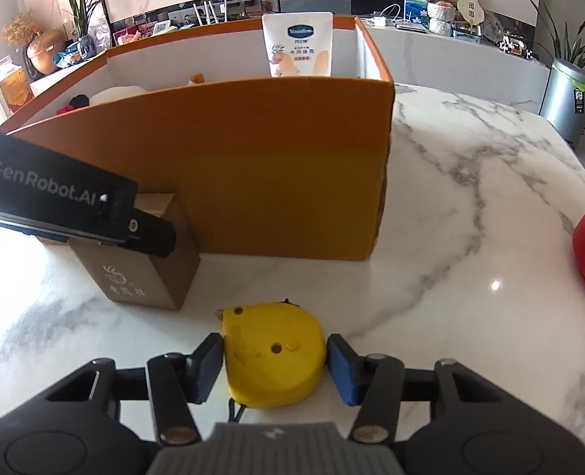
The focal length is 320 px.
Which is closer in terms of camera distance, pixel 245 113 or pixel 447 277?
pixel 245 113

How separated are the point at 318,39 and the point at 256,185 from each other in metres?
0.156

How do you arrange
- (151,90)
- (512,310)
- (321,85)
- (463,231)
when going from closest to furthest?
(321,85), (512,310), (463,231), (151,90)

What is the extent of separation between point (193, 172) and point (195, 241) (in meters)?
0.057

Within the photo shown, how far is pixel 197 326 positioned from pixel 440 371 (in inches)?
5.50

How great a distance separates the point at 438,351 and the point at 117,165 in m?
0.208

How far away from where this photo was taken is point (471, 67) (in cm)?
127.0

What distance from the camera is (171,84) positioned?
33.2cm

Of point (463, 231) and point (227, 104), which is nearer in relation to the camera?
point (227, 104)

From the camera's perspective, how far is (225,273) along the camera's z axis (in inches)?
8.13

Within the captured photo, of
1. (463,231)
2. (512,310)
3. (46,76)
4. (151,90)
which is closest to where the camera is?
(512,310)

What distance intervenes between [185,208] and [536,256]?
253 mm

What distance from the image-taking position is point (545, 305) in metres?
0.171

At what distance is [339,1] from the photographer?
1.431 m

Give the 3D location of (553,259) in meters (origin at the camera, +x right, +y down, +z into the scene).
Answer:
(0.206, 0.012, 0.197)

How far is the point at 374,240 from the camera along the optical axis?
7.70 inches

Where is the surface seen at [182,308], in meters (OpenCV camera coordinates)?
(-0.067, 0.043, 0.188)

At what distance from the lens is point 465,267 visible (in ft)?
0.649

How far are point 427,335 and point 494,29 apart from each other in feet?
6.036

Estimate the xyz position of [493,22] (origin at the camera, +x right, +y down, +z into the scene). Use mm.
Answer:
(1062, -1151, 1192)

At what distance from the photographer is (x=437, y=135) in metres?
0.319

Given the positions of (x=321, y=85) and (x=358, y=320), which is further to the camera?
(x=358, y=320)

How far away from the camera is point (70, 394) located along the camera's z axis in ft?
0.198
